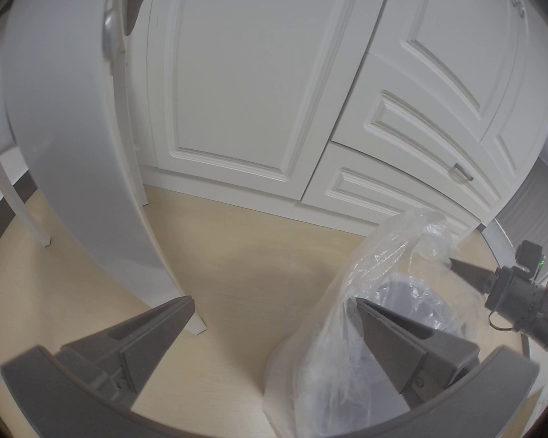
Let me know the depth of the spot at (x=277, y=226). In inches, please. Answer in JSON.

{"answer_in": 18.9}

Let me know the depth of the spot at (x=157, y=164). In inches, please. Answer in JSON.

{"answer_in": 15.1}

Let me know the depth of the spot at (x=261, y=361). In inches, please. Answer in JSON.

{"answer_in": 10.0}

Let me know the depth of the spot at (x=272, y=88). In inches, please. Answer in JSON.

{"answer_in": 10.0}

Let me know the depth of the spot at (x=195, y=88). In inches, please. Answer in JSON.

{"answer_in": 10.0}

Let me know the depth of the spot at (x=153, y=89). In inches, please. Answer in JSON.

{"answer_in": 9.7}

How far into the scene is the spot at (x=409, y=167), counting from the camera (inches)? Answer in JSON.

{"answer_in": 13.0}

